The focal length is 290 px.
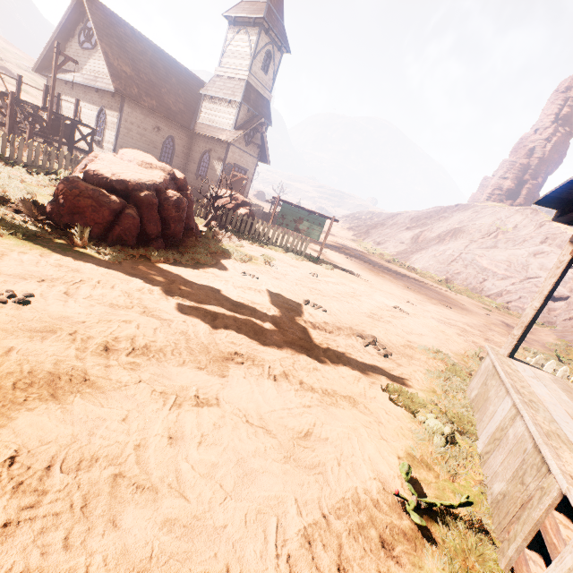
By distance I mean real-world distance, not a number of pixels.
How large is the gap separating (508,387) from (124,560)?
4223mm

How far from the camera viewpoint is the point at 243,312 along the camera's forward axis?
5.38 meters

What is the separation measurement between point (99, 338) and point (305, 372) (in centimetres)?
260

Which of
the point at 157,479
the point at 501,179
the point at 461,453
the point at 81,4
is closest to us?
the point at 157,479

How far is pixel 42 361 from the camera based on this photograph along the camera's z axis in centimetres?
267

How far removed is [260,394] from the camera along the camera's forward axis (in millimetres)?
3340

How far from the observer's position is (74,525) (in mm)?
1653

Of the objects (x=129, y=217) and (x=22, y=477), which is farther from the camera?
(x=129, y=217)

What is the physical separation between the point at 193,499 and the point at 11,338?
240cm

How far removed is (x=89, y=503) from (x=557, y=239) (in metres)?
41.6

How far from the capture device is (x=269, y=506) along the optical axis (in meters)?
2.15

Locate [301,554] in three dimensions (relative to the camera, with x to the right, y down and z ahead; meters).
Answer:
(0.10, 1.77, 1.90)

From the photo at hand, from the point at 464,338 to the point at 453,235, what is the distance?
117ft

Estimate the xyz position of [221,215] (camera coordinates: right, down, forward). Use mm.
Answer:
(-3136, -3439, 13844)

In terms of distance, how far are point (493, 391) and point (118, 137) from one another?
23.8 m

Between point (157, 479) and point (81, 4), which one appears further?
point (81, 4)

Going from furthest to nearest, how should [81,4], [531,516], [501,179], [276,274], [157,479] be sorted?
[501,179] > [81,4] > [276,274] > [531,516] > [157,479]

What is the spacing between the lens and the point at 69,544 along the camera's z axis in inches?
61.7

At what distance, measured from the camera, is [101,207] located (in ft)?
19.2

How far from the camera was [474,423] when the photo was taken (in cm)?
424

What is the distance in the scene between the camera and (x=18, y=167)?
992 cm

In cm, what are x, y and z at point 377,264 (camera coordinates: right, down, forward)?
(816, -197, 2573)

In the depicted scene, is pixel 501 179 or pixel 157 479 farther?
pixel 501 179
